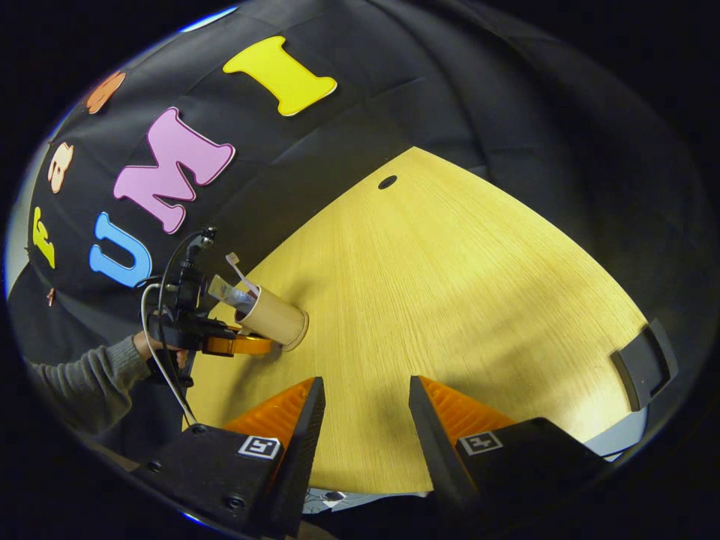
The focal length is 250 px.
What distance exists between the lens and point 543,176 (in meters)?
0.487

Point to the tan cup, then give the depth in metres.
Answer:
(274, 319), 0.351 metres

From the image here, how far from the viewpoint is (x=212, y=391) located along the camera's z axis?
0.494 meters

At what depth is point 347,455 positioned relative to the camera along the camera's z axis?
0.600 ft

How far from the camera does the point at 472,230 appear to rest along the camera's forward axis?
10.59 inches

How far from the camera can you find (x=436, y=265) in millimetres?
279

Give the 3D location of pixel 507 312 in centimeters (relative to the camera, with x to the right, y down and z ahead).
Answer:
(13.1, 4.2, 18.2)

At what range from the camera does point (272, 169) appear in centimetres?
57.2

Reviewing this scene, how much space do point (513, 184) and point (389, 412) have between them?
2.463ft

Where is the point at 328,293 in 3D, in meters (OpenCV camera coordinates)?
(-0.054, 0.046, 0.405)

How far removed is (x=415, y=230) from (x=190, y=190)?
0.630m

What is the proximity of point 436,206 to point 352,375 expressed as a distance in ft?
0.976

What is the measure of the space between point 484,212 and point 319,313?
0.302 m

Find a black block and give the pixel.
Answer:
[646,363]

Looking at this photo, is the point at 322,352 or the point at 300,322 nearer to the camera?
the point at 322,352

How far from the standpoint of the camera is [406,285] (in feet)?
0.959

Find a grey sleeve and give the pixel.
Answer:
(91, 375)

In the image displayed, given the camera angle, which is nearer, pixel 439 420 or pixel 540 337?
pixel 439 420

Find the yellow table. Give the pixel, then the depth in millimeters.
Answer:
(443, 300), 241 millimeters

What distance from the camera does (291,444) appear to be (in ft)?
0.234

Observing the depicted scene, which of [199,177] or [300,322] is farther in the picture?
[199,177]
